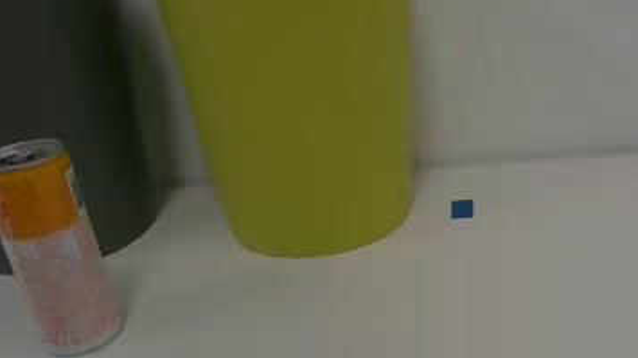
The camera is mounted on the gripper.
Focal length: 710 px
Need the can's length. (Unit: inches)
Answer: around 5.4 inches
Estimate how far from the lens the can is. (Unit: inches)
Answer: around 16.7 inches
